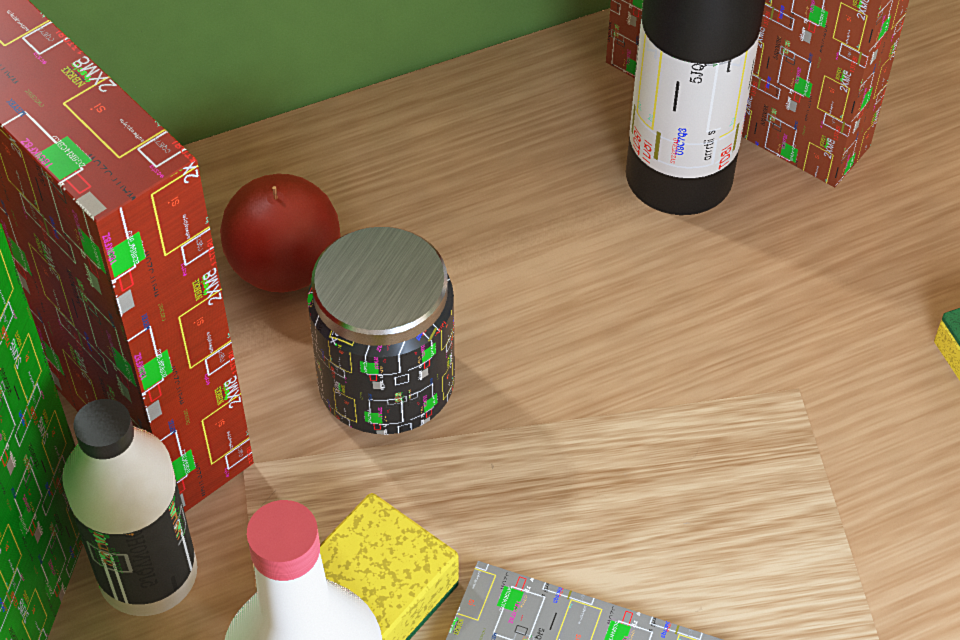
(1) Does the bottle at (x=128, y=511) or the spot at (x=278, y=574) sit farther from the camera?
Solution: The bottle at (x=128, y=511)
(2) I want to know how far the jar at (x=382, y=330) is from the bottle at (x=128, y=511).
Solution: 18.4 centimeters
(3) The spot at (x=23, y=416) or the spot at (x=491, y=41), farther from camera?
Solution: The spot at (x=491, y=41)
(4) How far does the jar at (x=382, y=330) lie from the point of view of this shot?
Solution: 106.8 centimeters
